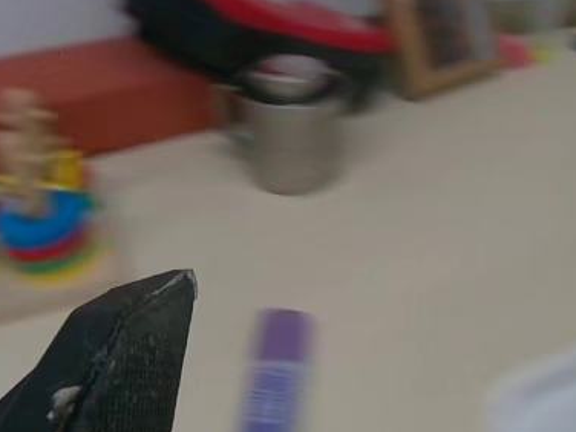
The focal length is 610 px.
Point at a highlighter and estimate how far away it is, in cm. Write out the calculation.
Position in the image: (267, 418)
Edges: (240, 420), (296, 427)
Size in pixels = √((296 - 240)² + (427 - 420)²) = 56 px
True size ≈ 2.7 cm
Depth = focal length · true size / size in pixels = 610 · 2.7 / 56 = 29.4 cm
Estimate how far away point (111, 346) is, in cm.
7.1
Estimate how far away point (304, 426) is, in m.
0.293
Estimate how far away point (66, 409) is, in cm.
6.3
